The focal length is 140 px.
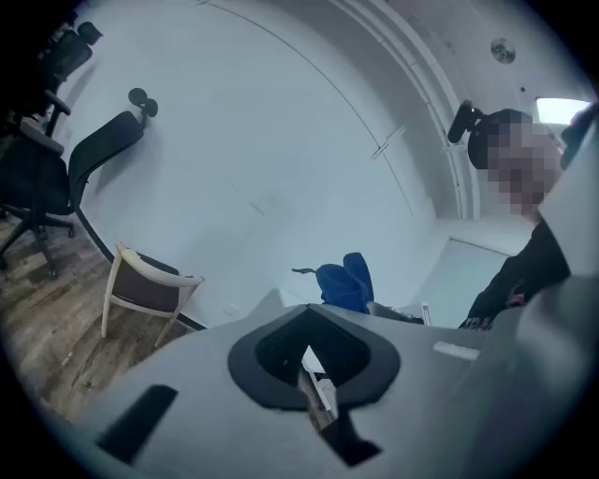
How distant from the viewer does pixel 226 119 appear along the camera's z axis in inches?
25.74

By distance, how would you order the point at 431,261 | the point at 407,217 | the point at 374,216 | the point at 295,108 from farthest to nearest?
the point at 431,261 > the point at 407,217 > the point at 374,216 > the point at 295,108

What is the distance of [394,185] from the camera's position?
3.675ft

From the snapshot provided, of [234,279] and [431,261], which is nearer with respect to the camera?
[234,279]

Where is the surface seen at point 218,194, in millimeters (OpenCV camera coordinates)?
(-507, -260, 755)

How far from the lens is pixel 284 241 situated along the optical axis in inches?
37.24

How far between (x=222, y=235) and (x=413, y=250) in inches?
74.75

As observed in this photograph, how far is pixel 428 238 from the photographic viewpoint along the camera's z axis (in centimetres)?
148.6

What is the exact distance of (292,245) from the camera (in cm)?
96.7

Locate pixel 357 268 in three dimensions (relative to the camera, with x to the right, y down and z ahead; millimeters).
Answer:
(72, 42, 179)

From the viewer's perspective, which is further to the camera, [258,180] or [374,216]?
[374,216]

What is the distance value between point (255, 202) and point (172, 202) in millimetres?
527

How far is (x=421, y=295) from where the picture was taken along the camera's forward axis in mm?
1796

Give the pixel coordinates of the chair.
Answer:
(144, 290)

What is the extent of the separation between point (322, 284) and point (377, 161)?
48.78 inches

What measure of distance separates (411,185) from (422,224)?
1.688ft

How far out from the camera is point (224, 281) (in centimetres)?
87.7

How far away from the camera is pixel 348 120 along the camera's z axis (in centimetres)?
86.8

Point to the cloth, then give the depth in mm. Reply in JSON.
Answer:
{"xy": [343, 284], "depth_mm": 168}
